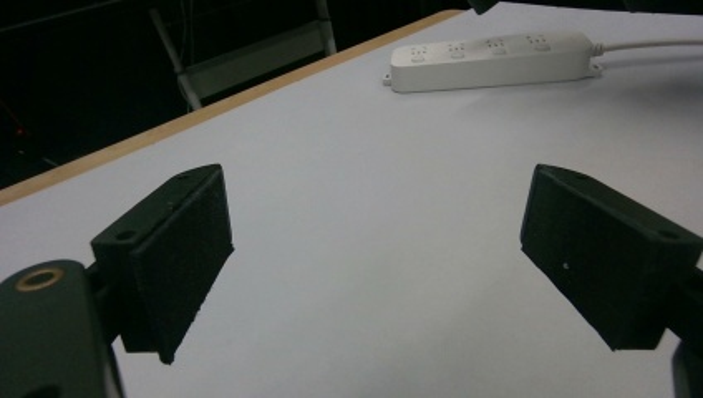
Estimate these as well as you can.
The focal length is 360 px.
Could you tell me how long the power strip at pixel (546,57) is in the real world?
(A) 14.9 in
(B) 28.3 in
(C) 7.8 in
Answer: (C) 7.8 in
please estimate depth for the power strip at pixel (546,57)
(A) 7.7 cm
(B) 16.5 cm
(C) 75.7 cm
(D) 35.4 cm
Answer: (D) 35.4 cm
